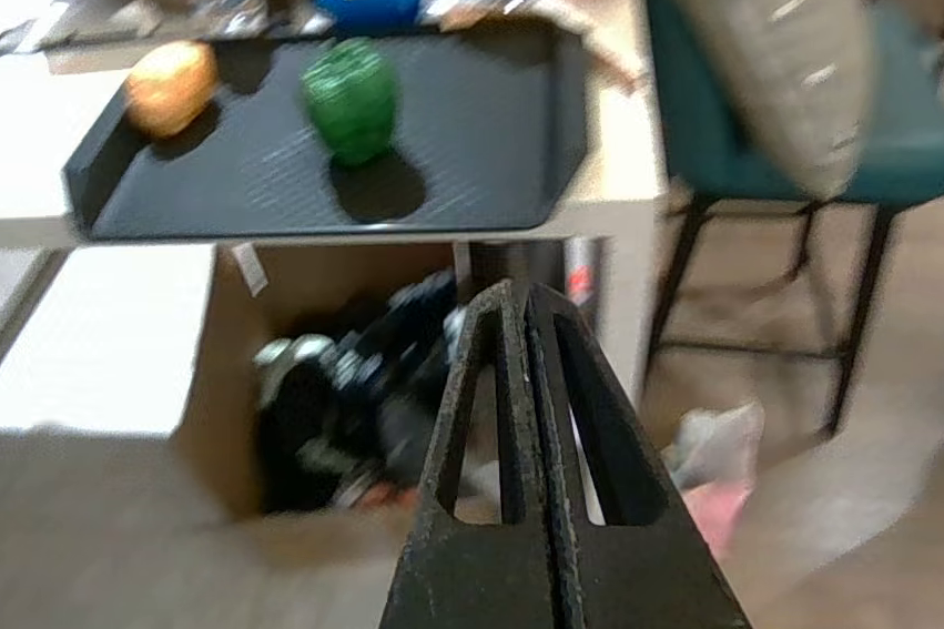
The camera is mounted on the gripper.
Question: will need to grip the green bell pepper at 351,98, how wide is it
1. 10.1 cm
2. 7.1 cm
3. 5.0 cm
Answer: 2. 7.1 cm

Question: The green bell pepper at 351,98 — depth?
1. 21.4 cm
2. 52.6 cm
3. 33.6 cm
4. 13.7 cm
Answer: 2. 52.6 cm

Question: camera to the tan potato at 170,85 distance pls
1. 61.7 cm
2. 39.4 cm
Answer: 1. 61.7 cm

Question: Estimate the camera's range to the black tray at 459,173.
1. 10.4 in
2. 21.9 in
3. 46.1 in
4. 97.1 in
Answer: 2. 21.9 in

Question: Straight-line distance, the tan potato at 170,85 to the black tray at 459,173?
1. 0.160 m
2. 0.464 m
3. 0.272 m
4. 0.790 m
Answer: 3. 0.272 m

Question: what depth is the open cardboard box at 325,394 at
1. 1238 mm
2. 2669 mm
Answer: 1. 1238 mm

